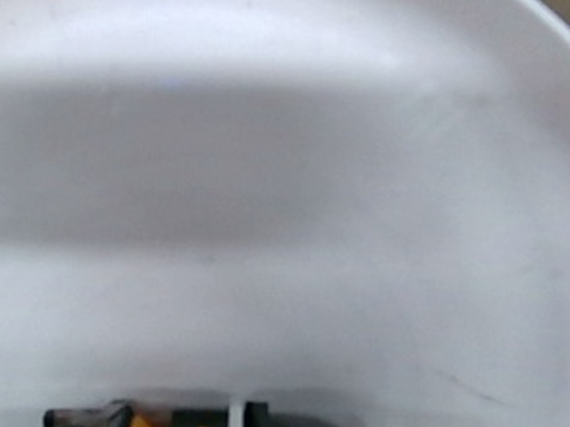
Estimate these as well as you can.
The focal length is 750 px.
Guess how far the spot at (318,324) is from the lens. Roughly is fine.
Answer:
14 centimetres.
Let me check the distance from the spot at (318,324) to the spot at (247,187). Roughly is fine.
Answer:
3 centimetres.
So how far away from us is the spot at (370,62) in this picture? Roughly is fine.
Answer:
13 centimetres.
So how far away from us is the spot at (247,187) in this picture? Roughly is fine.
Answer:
13 centimetres.
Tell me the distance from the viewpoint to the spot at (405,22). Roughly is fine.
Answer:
12 centimetres.
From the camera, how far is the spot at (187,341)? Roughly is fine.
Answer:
14 centimetres.
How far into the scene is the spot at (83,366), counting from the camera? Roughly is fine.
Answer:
14 centimetres.
